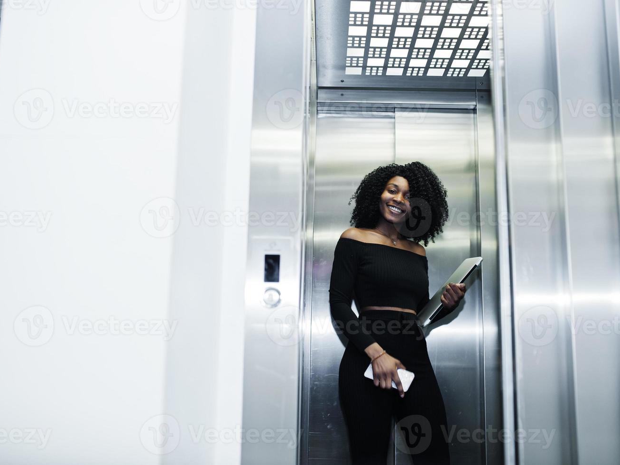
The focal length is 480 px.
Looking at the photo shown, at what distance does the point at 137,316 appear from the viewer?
3.76 feet

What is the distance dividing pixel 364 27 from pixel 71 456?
7.42 feet

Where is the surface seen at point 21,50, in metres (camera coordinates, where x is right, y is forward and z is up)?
(-0.75, 1.25, 0.47)

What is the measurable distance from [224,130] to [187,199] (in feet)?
1.20

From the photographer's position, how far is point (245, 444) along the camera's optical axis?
1404mm

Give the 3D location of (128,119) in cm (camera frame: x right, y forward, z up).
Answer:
(-46, 121, 28)

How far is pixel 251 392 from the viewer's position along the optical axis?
1.44m

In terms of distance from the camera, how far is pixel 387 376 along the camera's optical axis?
1.92 m

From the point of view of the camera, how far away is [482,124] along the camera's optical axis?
2936mm

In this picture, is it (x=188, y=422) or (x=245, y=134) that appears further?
(x=245, y=134)

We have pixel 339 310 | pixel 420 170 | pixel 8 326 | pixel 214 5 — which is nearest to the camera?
pixel 8 326

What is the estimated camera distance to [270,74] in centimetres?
159

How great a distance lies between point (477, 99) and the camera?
2.99m

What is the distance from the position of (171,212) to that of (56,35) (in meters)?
0.58

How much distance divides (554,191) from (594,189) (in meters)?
0.13

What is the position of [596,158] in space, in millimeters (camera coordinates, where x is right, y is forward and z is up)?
(975, 1605, 253)

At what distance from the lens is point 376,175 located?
9.09 feet

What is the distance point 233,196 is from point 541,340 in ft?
3.60

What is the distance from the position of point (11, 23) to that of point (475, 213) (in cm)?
249

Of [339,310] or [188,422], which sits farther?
[339,310]

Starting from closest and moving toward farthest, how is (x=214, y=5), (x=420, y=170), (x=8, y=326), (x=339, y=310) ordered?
(x=8, y=326), (x=214, y=5), (x=339, y=310), (x=420, y=170)

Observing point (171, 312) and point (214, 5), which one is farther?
point (214, 5)

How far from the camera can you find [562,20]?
168 centimetres
